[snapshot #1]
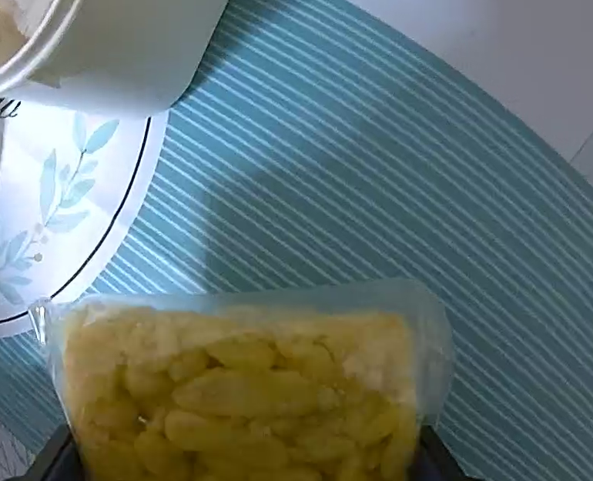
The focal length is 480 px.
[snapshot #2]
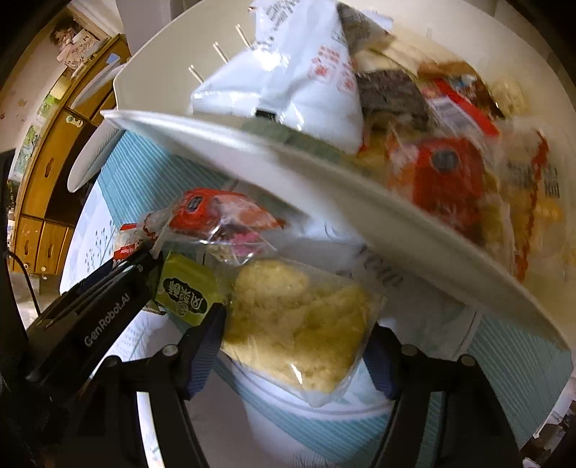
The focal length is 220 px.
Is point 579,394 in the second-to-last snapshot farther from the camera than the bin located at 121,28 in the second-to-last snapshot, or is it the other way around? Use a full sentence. Checking point 579,394 in the second-to-last snapshot against the bin located at 121,28 in the second-to-last snapshot, the farther from the camera turns out to be point 579,394 in the second-to-last snapshot.
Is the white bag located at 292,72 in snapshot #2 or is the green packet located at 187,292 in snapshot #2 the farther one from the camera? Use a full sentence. Between the green packet located at 187,292 in snapshot #2 and the white bag located at 292,72 in snapshot #2, the one that lies farther from the camera is the green packet.
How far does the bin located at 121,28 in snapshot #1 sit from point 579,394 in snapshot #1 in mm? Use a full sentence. The estimated distance from the bin located at 121,28 in snapshot #1 to point 579,394 in snapshot #1 is 184 millimeters.
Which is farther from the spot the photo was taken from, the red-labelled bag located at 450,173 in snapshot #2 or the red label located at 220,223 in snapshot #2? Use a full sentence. Of the red-labelled bag located at 450,173 in snapshot #2 and the red label located at 220,223 in snapshot #2, the more remote from the camera is the red label.
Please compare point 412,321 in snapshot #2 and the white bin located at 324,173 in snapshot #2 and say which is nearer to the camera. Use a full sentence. Measured from the camera, the closer of point 412,321 in snapshot #2 and the white bin located at 324,173 in snapshot #2 is the white bin located at 324,173 in snapshot #2.
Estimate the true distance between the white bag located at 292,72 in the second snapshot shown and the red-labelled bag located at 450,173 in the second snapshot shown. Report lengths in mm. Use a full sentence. The Euclidean distance from the white bag located at 292,72 in the second snapshot shown to the red-labelled bag located at 450,173 in the second snapshot shown measures 74 millimeters.
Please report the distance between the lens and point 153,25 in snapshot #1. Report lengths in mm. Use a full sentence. As far as I can tell, point 153,25 in snapshot #1 is 107 millimeters from the camera.
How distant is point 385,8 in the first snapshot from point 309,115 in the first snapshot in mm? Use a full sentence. Measured in 3D, the distance from point 309,115 in the first snapshot to point 385,8 in the first snapshot is 48 millimeters.
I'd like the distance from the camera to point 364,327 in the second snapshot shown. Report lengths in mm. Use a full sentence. The camera sees point 364,327 in the second snapshot shown at a depth of 86 millimeters.
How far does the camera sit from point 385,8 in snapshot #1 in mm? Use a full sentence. Seen from the camera, point 385,8 in snapshot #1 lies at a depth of 148 millimeters.
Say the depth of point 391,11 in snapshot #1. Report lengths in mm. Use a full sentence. The distance from the camera to point 391,11 in snapshot #1 is 148 millimeters.
